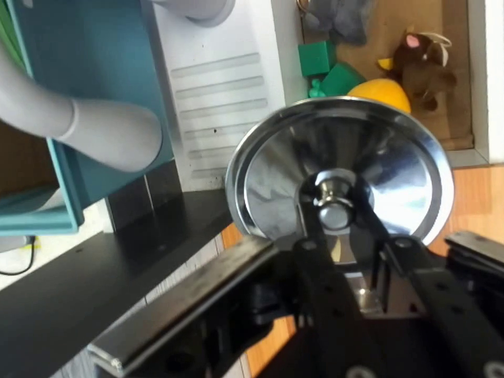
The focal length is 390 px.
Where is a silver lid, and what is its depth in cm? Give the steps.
Pixel: (339, 145)
Opposite edges: (228, 165), (451, 172)
Size in the image = √((451 − 228)² + (172 − 165)²) = 223 px
Actual size ≈ 9.5 cm
Distance from the camera = focal length × actual size / size in the image = 390 × 9.5 / 223 = 16.6 cm
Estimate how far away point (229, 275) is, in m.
0.109
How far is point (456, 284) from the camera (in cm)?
9.8
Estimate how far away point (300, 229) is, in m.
0.164
